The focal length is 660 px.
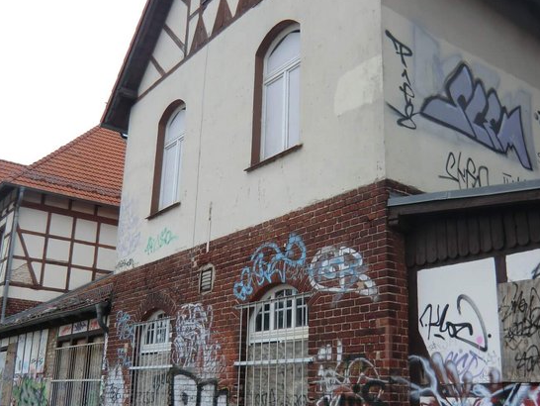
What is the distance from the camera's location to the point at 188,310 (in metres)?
9.16

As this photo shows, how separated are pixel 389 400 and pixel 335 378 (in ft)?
2.31

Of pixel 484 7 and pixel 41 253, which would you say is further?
pixel 41 253

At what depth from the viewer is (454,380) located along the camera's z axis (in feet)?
18.8

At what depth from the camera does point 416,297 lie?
622 cm

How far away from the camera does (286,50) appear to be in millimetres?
8659

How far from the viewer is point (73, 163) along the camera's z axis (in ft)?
67.4

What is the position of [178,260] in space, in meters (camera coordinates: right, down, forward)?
(-1.35, 0.85, 9.71)

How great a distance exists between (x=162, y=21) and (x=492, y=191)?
7.96m

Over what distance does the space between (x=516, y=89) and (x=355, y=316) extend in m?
3.97

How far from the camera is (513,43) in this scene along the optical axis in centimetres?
860

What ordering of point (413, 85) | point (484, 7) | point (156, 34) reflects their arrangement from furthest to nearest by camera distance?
1. point (156, 34)
2. point (484, 7)
3. point (413, 85)

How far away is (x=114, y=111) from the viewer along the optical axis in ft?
41.4

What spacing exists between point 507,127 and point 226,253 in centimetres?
384

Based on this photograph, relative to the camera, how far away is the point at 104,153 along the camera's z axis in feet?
70.8

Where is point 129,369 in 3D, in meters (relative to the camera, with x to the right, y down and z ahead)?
(-2.24, 2.65, 10.42)

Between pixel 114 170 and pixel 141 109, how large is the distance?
9.42 meters

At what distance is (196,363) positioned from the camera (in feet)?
28.6

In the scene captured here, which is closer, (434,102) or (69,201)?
(434,102)

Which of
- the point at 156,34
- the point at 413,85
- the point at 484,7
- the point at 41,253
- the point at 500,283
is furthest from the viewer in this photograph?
the point at 41,253

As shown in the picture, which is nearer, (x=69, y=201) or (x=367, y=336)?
(x=367, y=336)

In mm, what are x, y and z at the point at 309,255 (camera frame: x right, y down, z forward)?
(423, 575, 7139)

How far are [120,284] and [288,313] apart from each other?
186 inches
